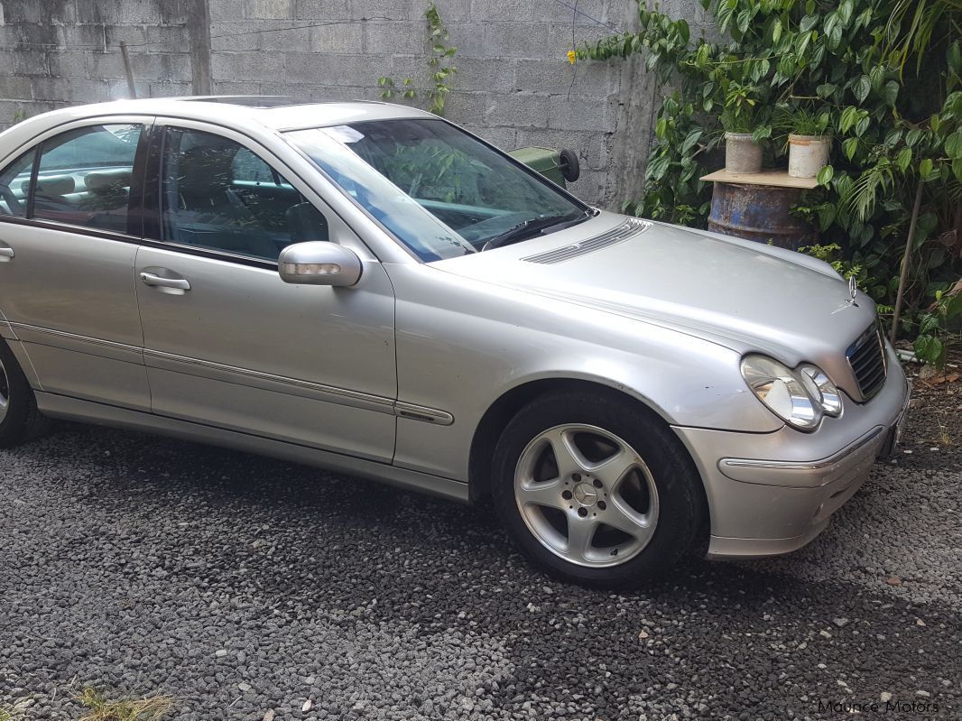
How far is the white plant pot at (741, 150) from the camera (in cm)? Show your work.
Opposite edges: (743, 133), (743, 173)
Physical size ≈ 24.2 cm
Size in pixels = 173 − 133 = 40 px
Focal length ≈ 920 px
Depth = focal length × physical size ÷ size in pixels = 920 × 24.2 ÷ 40 = 556.6 cm
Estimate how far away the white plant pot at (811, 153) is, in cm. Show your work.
Opposite edges: (809, 135), (809, 179)
Physical size ≈ 24.6 cm
Size in pixels = 179 − 135 = 44 px
Depth = focal length × physical size ÷ size in pixels = 920 × 24.6 ÷ 44 = 514.4 cm
